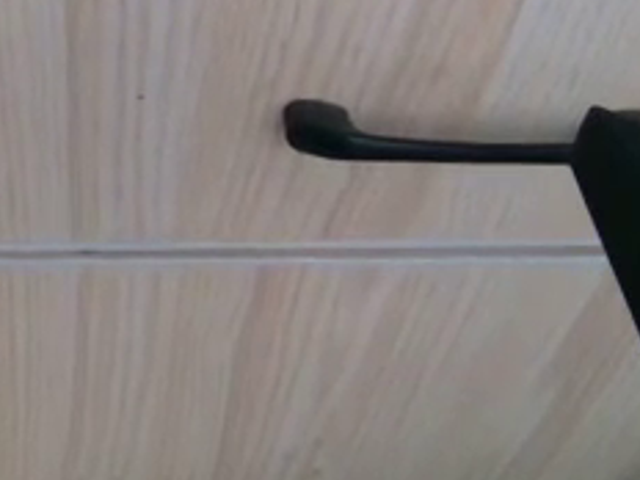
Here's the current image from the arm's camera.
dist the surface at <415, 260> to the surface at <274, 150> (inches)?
About 3.3 inches
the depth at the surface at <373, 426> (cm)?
About 44.9 centimetres
